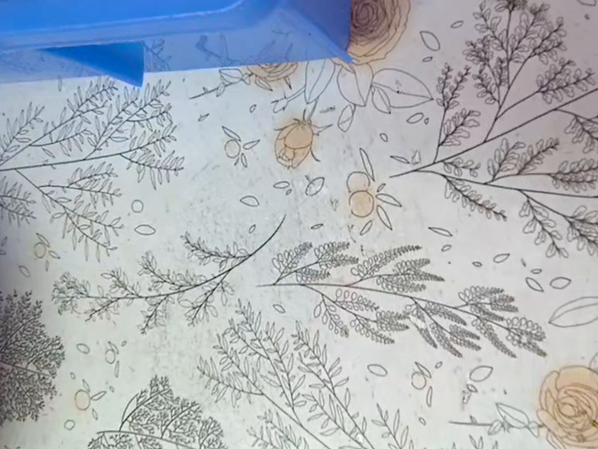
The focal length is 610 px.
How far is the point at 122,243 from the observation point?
0.959ft

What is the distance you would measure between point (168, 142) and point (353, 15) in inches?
3.94

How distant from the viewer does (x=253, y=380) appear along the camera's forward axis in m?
0.26

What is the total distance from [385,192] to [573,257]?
0.07 metres

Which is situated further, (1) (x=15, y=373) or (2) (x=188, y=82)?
(1) (x=15, y=373)

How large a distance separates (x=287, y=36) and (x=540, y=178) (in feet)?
0.34

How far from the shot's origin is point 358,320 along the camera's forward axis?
0.24 meters

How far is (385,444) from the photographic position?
23.9 centimetres

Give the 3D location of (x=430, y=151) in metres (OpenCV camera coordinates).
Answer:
(0.051, -0.027, 0.234)

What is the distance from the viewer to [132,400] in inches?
11.32

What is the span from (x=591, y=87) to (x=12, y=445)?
1.003 feet

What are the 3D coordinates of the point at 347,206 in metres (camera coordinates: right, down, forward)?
(0.020, -0.007, 0.248)

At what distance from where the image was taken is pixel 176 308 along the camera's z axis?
0.28 meters

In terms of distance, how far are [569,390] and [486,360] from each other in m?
0.03

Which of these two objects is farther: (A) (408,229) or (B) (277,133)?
(B) (277,133)

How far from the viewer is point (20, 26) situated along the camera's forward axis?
187 millimetres

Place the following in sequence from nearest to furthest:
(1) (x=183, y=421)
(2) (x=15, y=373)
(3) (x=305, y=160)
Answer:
1. (3) (x=305, y=160)
2. (1) (x=183, y=421)
3. (2) (x=15, y=373)

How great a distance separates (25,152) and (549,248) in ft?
0.84

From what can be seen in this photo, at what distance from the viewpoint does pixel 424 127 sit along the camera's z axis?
23.6 cm

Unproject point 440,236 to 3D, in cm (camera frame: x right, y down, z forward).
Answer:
(5.4, 0.4, 23.3)

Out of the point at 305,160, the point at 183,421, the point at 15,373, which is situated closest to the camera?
the point at 305,160

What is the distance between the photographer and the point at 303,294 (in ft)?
0.84
